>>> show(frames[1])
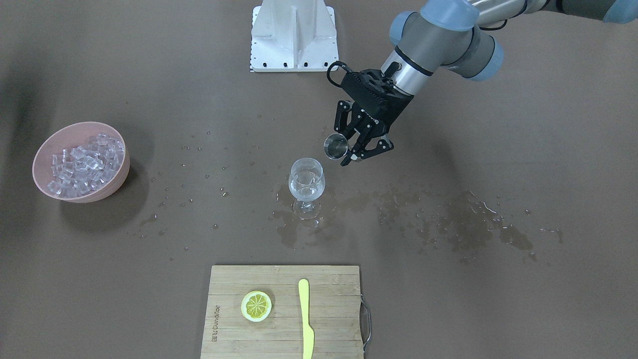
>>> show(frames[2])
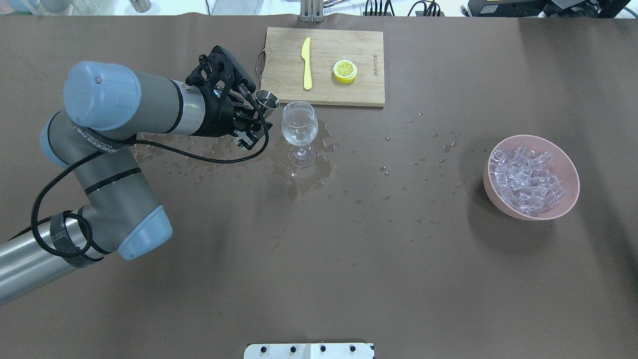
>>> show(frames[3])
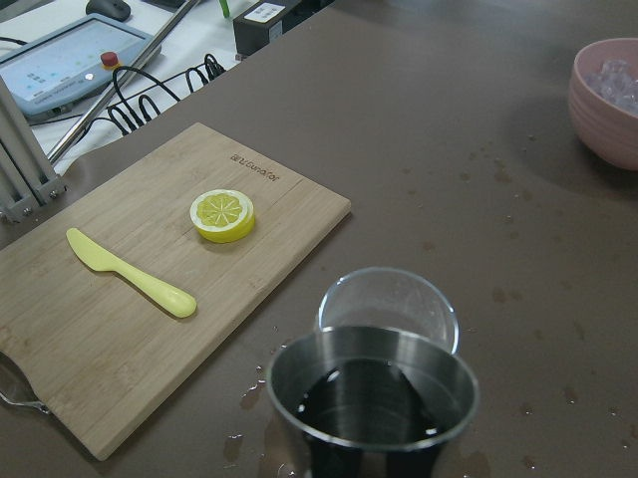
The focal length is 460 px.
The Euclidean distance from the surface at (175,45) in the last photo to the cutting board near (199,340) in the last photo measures 30.3 in.
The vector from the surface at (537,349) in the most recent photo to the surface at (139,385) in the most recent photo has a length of 13.3 in.
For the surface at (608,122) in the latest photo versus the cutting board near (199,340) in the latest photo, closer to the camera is the cutting board near (199,340) in the latest photo.
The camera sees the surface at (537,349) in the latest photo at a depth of 16.1 in.
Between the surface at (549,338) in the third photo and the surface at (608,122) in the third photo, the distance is 9.9 in.
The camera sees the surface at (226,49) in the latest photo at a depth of 37.3 in.
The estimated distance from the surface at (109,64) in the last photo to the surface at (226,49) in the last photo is 9.1 in.
